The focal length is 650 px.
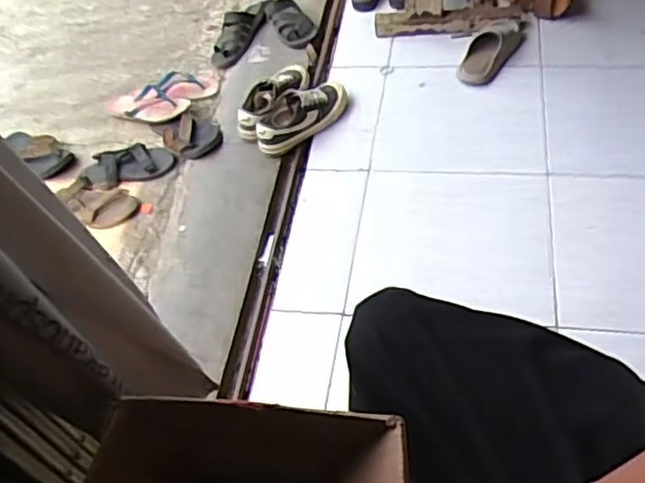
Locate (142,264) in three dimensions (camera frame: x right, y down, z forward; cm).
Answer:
(-37.4, 4.8, 138.2)

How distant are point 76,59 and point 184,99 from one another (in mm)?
448

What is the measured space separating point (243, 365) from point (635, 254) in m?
0.779

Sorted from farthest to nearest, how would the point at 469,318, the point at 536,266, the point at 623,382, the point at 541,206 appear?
the point at 541,206, the point at 536,266, the point at 469,318, the point at 623,382

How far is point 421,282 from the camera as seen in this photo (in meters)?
1.230

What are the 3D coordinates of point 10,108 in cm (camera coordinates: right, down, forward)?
(-82.0, -35.0, 176.1)

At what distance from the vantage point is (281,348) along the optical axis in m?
1.221

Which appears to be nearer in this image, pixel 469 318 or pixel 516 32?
pixel 469 318

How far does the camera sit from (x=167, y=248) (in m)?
1.370

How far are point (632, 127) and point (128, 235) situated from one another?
115.6 cm

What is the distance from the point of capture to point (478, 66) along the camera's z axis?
1563 millimetres

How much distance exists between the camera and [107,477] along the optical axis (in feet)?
1.191

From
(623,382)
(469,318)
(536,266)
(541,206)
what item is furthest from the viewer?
(541,206)

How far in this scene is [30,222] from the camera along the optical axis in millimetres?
397

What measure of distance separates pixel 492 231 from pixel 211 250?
0.577 metres

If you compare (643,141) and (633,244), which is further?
(643,141)

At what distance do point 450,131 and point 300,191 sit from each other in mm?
380

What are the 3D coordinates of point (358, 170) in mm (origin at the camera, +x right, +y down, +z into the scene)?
(83, -160, 1469)

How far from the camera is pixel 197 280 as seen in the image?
1330mm

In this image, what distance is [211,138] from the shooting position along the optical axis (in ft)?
5.138

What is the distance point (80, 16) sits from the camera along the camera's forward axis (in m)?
1.984

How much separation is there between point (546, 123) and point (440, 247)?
0.443 metres

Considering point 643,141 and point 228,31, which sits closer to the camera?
point 643,141
